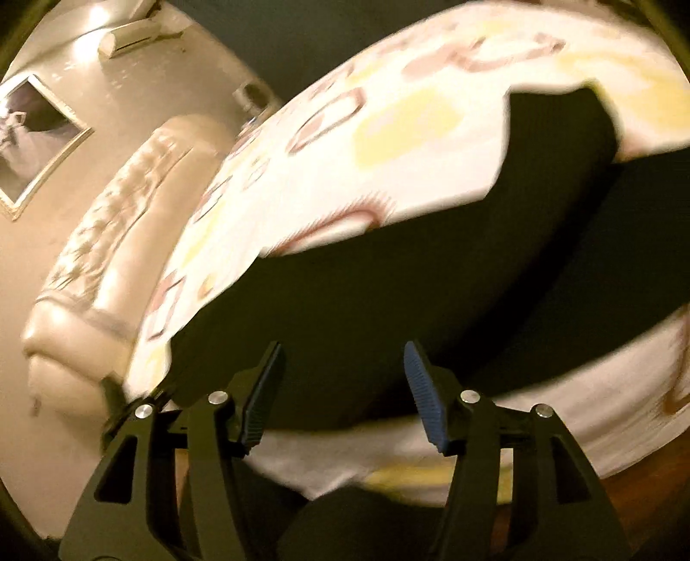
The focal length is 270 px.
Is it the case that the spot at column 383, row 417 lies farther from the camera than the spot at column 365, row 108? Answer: No
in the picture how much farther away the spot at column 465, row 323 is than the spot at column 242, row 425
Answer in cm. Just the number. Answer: 11.0
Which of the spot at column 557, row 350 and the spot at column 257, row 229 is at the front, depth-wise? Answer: spot at column 557, row 350
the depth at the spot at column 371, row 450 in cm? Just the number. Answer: 19.5
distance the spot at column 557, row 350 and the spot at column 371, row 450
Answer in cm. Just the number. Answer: 16.9
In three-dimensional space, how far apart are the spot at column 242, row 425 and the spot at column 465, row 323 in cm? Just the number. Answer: 16.4
